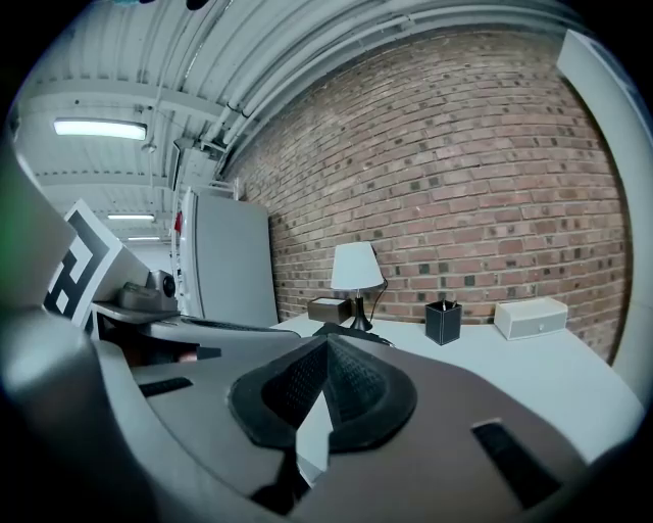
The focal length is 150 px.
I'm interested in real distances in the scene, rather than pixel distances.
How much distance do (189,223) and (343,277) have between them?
84.9 centimetres

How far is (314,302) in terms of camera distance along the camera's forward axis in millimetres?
784

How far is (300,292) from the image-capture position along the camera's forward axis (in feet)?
3.356

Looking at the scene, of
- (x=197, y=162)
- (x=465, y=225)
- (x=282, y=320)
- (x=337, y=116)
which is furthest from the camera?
(x=197, y=162)

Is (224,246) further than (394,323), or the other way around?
(224,246)

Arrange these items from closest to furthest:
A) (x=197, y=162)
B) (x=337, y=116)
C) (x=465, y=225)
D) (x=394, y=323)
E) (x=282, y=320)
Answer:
(x=465, y=225) < (x=394, y=323) < (x=337, y=116) < (x=282, y=320) < (x=197, y=162)

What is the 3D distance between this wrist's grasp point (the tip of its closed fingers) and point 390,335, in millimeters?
545

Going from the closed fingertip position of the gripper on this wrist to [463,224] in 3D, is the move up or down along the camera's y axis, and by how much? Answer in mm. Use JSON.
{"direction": "up", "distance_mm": 192}

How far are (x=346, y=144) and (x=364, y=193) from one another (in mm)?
334

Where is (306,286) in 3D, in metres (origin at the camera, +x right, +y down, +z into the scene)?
(-0.139, 0.172, 0.987)

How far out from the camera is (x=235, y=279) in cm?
86.3

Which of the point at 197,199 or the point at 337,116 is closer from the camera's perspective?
the point at 197,199

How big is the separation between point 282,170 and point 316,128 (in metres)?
0.408

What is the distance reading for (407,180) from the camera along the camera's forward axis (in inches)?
23.18

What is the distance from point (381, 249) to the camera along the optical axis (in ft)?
2.257

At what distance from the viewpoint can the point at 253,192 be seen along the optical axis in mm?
1363

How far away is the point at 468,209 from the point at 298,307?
3.587 feet

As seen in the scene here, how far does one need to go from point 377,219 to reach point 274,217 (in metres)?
0.808

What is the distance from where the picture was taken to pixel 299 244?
100.4 cm

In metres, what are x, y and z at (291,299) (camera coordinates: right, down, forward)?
(-0.267, 0.290, 1.087)

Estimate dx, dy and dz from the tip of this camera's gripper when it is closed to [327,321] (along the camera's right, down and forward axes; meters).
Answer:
(0.002, 0.250, 0.625)

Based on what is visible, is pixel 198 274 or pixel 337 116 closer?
pixel 198 274

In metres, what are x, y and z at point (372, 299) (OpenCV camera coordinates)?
(0.219, 0.194, 0.723)

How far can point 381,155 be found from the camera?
0.644 m

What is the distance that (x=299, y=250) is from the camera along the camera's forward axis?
100.4 centimetres

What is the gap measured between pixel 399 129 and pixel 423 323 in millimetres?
910

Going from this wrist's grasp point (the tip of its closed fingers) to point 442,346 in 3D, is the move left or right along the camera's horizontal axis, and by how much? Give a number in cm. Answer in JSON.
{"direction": "right", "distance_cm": 36.9}
